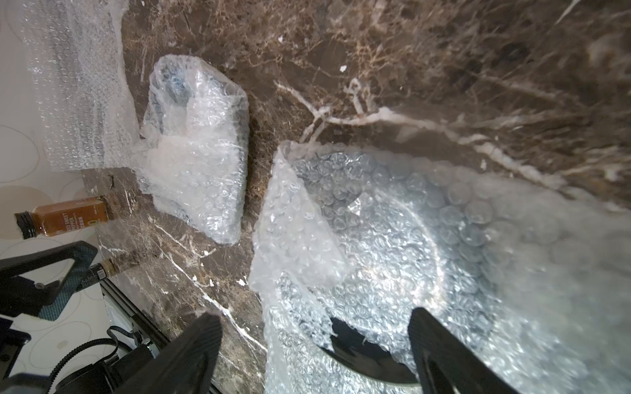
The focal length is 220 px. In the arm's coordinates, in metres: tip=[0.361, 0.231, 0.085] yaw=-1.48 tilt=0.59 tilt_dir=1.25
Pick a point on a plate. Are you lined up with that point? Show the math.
Plate: at (362, 355)
Going straight down, the gripper lands at: (361, 262)
Gap right in the image ≈ 0.004 m
Gap up in the image ≈ -0.069 m
Image right, in the arm's axes = (cos(yaw), sin(yaw)) = (cos(-1.48), sin(-1.48)) = (0.091, -0.996)
Image up, in the arm's axes = (-sin(yaw), cos(yaw)) = (0.996, 0.091)
Move = gap right × image right + gap up × image up = 0.004 × (0.091, -0.996) + (-0.069) × (0.996, 0.091) = (-0.068, -0.010) m
Goal = tip + move = (0.361, 0.231) + (-0.068, -0.010) = (0.293, 0.221) m
Length of the move = √((-0.068)² + (-0.010)²) = 0.069 m
Lined up (within 0.02 m)? 0.069 ≥ 0.02, so no
